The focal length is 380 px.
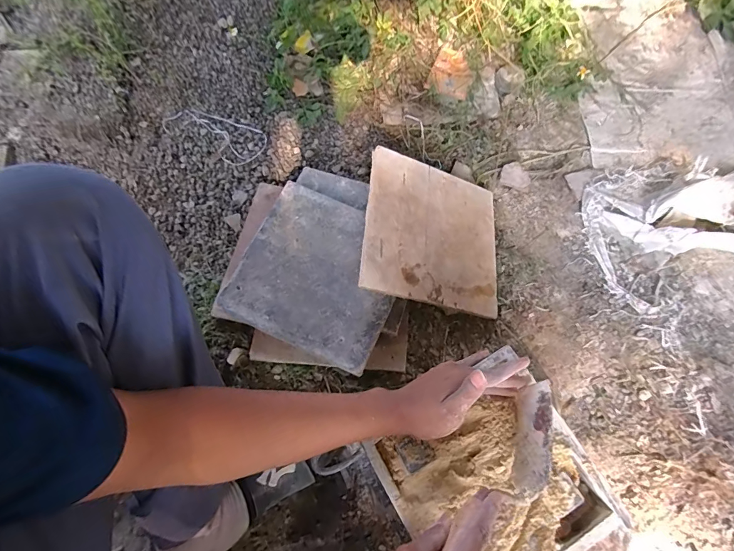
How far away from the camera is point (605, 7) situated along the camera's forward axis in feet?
2.867

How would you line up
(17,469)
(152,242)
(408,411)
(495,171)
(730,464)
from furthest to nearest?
1. (495,171)
2. (730,464)
3. (408,411)
4. (152,242)
5. (17,469)

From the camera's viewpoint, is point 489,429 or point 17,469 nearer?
point 17,469

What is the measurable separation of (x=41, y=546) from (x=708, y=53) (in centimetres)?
135.0

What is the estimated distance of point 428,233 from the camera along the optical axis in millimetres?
611

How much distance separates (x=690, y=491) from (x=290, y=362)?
62.3 cm

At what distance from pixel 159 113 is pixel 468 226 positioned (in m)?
0.640

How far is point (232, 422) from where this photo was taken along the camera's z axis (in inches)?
13.76

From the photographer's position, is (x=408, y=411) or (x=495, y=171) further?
(x=495, y=171)

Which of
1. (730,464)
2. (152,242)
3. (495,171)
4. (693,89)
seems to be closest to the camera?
(152,242)

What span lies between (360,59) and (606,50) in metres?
0.558

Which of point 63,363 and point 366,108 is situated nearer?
point 63,363

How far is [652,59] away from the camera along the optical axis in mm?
838

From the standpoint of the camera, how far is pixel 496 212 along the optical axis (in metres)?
0.718

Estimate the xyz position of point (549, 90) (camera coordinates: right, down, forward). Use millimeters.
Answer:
(381, -386, 787)

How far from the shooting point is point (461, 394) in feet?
1.284

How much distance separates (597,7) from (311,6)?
65.5cm

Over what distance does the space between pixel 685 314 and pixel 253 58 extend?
0.938 m

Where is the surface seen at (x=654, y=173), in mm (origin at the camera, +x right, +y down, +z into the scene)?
(546, -195, 716)

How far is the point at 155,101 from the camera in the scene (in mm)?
748

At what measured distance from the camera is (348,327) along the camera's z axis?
57.0 cm

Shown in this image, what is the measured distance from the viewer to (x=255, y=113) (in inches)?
29.74

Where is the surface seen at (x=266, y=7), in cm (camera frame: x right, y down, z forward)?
(-21.6, -57.8, 81.1)
